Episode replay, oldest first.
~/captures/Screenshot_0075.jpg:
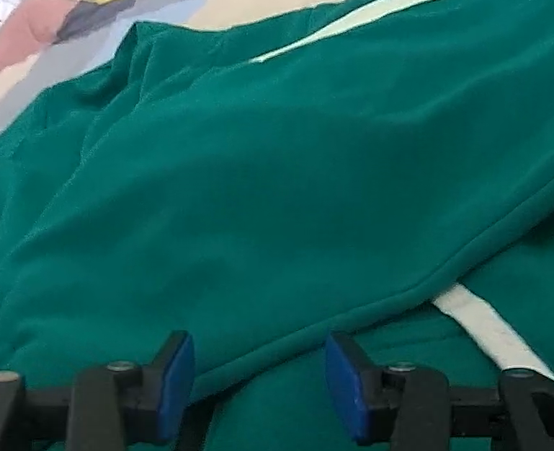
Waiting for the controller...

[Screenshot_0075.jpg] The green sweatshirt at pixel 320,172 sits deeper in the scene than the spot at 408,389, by 13cm.
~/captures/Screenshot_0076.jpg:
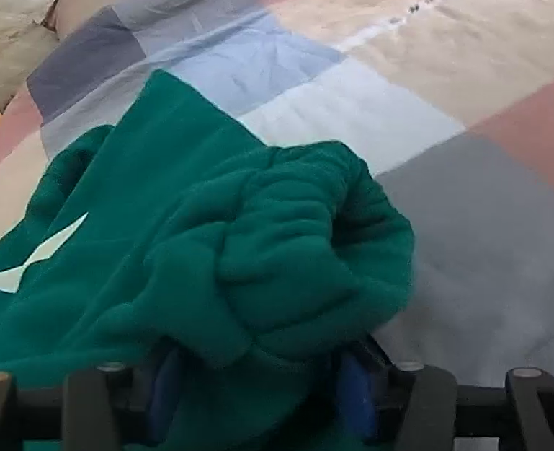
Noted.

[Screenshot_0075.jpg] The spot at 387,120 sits 22cm from the camera.
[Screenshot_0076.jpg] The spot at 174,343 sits 12cm from the camera.
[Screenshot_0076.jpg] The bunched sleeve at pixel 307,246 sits 12cm from the camera.
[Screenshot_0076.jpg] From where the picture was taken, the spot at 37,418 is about 9cm away.
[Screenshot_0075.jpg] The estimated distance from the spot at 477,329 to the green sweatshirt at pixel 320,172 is 9cm.
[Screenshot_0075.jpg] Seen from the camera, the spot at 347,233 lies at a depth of 20cm.
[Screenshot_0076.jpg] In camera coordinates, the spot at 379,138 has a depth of 35cm.
